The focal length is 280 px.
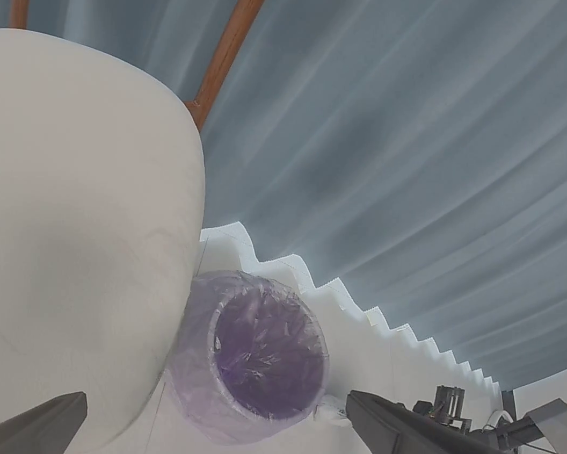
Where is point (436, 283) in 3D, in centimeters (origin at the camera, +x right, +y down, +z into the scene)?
(48.3, 16.2, 83.6)

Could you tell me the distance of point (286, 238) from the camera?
706 mm

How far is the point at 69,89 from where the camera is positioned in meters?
0.180

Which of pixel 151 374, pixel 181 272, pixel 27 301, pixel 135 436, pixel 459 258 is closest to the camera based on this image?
pixel 27 301

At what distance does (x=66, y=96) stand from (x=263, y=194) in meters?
0.528

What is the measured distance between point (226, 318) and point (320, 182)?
345mm

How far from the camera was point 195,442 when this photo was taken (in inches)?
17.23

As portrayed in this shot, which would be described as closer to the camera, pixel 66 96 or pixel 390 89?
pixel 66 96

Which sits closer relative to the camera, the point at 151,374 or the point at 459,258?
the point at 151,374

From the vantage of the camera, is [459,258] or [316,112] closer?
[316,112]

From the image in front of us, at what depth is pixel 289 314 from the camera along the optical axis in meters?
0.470

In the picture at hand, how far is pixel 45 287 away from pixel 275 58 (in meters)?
0.471

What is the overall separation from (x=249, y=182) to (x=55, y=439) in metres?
0.614

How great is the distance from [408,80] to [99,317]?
562 millimetres

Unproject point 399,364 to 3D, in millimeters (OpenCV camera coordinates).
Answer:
(464, 498, 980)

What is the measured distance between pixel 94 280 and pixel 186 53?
1.428 feet

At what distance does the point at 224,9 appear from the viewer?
37.7 cm

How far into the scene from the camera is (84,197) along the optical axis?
14.0cm

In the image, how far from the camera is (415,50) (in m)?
0.446

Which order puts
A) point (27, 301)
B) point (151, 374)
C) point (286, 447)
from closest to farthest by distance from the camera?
1. point (27, 301)
2. point (151, 374)
3. point (286, 447)

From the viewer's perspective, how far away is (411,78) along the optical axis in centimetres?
46.1

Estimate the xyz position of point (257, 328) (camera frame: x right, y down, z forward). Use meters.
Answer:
(-0.042, 0.181, 0.482)

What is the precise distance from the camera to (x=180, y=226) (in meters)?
0.175
